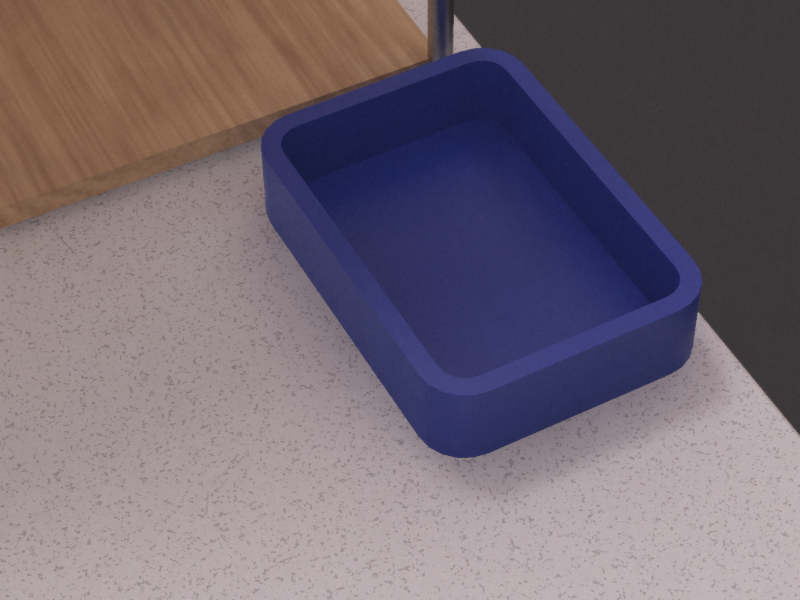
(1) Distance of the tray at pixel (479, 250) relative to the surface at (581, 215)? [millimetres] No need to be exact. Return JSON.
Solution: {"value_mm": 39}
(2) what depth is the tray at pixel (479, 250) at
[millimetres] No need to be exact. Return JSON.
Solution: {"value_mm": 739}
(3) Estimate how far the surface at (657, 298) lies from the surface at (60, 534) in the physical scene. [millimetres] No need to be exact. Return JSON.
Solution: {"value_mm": 213}
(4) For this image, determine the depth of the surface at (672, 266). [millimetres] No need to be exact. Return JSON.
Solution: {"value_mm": 696}
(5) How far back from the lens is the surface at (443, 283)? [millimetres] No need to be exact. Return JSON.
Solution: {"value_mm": 729}
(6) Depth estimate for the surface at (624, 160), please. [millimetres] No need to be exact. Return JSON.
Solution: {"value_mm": 1710}
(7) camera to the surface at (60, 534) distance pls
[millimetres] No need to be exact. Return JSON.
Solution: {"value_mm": 663}
